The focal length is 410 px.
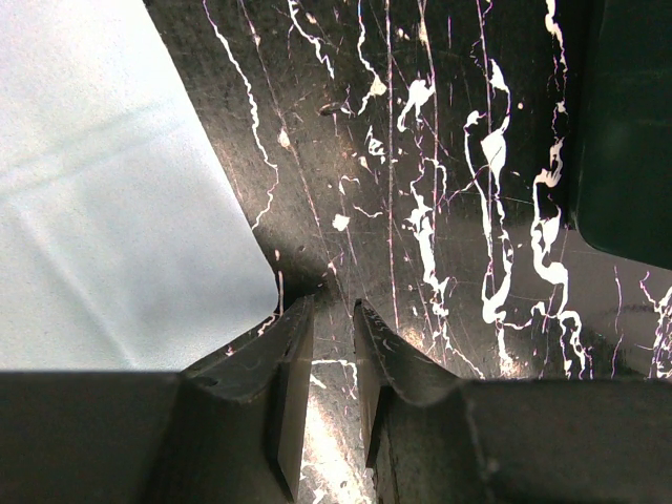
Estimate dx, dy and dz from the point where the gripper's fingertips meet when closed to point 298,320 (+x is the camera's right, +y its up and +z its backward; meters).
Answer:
(-0.009, 0.000, 0.030)

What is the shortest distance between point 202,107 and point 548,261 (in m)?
0.187

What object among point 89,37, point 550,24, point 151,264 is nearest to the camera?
point 89,37

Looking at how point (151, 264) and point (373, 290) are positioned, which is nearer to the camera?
point (151, 264)

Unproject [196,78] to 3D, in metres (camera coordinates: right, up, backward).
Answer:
(-0.040, 0.051, -0.116)

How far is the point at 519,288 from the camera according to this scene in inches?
8.28

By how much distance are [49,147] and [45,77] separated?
0.055ft

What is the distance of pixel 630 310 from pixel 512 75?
0.198 meters

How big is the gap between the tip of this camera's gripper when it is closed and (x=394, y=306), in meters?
0.035

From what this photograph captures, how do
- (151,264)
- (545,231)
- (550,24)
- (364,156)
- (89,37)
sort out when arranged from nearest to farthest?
1. (89,37)
2. (151,264)
3. (364,156)
4. (550,24)
5. (545,231)

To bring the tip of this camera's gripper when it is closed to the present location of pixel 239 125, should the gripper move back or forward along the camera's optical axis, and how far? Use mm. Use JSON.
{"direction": "back", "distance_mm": 24}

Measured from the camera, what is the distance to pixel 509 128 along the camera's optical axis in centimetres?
17.9

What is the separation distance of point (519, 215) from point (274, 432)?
0.546 ft

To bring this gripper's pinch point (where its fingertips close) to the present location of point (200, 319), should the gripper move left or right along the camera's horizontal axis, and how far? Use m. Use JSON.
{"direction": "left", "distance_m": 0.043}

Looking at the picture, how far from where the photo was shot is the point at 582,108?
18.9 centimetres

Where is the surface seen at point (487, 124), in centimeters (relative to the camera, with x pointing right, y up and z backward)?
(6.3, 5.5, -17.2)

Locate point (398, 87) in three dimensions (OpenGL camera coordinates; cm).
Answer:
(2.2, 6.1, -14.8)

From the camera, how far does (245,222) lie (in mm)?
133

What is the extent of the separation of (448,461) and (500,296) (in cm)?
17.5

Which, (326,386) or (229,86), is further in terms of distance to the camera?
(326,386)

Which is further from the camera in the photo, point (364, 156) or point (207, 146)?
point (364, 156)

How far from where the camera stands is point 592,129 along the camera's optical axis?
18.3 centimetres

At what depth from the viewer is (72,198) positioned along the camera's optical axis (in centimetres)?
10.9

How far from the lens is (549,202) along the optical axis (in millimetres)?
205

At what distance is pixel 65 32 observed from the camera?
100 millimetres

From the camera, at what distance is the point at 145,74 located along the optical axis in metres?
0.110

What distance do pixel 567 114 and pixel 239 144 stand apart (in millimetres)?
159
